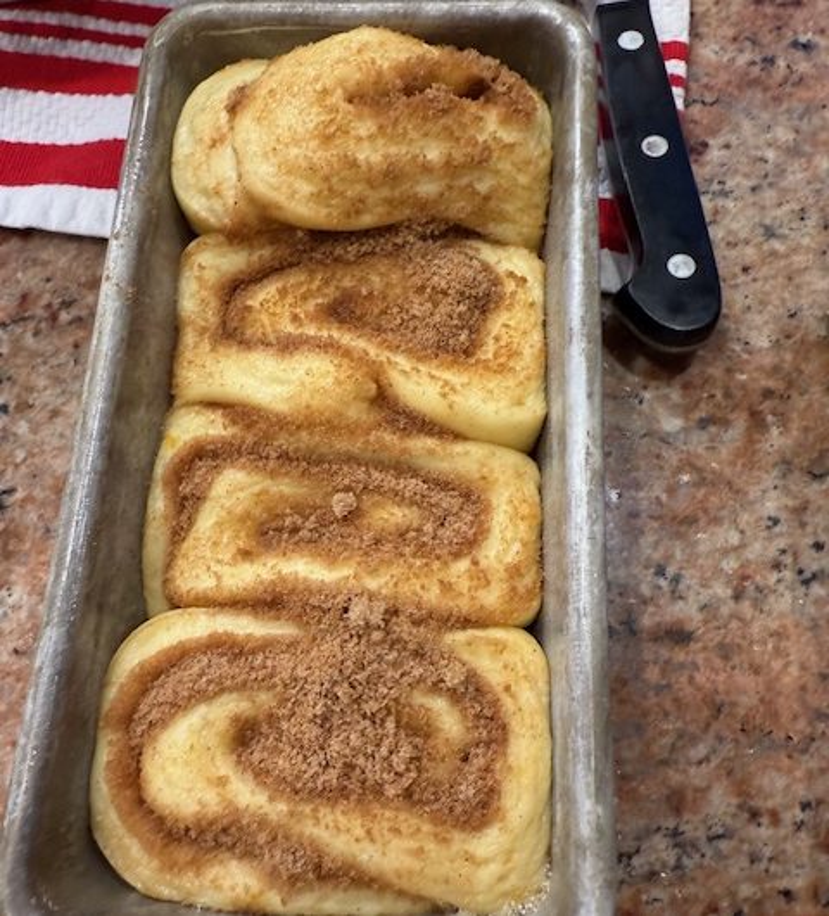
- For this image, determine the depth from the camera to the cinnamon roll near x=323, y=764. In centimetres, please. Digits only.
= 35.8
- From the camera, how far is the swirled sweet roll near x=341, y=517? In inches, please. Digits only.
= 15.3
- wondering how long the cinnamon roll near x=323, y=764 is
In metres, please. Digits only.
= 0.101
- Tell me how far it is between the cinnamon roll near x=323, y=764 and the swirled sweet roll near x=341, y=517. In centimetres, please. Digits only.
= 6.1
